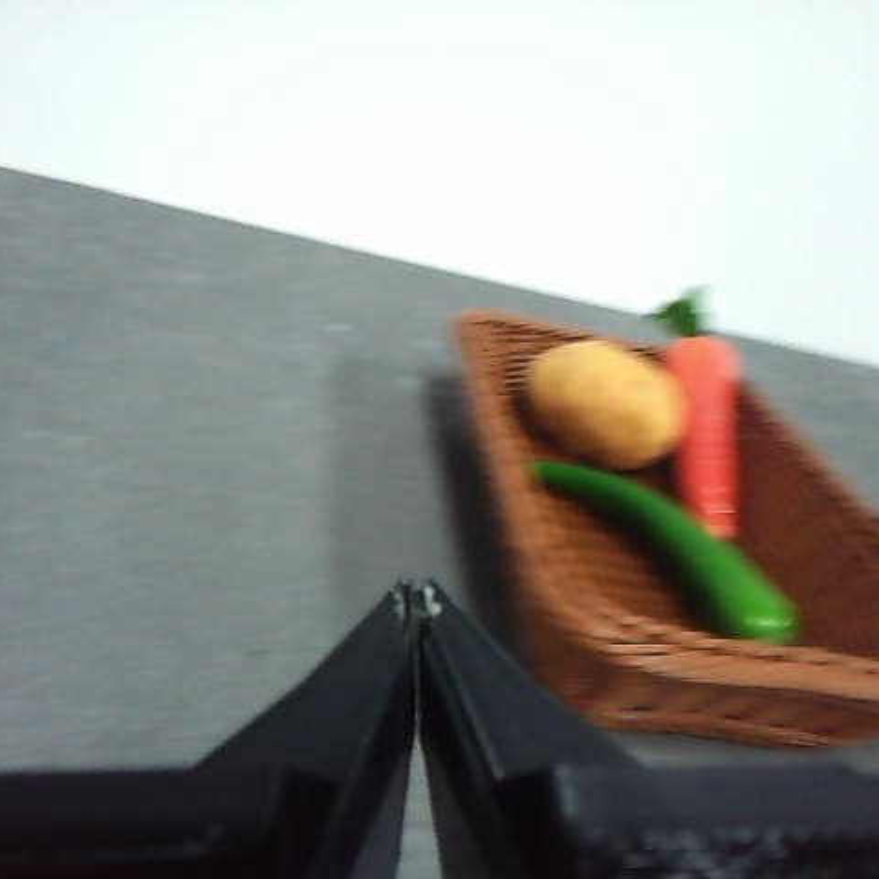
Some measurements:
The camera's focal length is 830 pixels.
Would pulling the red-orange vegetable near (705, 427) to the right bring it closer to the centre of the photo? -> No
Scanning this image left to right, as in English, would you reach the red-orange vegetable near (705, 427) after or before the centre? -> After
